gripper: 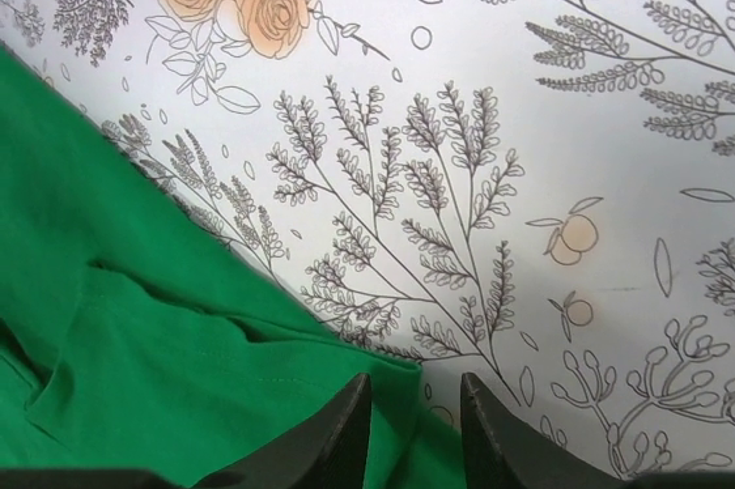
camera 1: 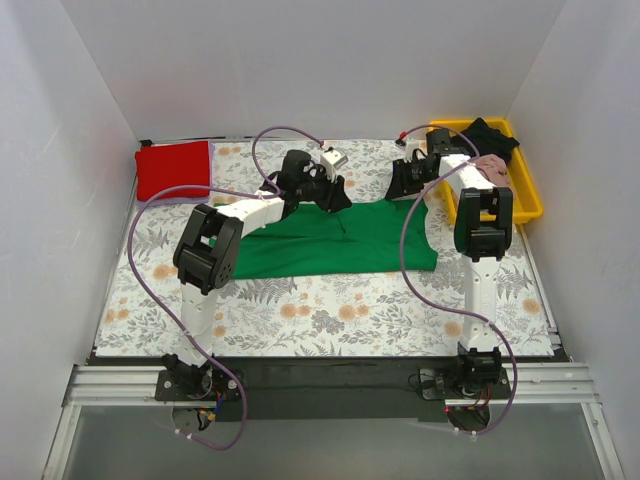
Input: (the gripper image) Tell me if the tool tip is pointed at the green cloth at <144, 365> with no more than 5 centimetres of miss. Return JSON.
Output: {"result": false}
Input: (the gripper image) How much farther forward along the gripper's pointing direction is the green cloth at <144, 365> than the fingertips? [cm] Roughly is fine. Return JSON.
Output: {"result_cm": 4}
